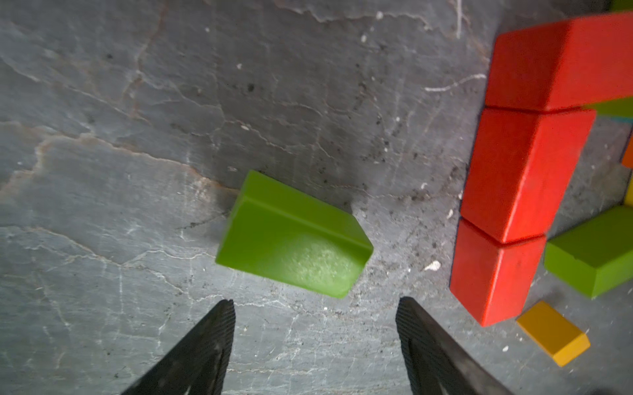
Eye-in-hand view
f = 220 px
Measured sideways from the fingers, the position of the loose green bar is 0.8 cm left.
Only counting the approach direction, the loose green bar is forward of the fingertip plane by 0.7 cm.
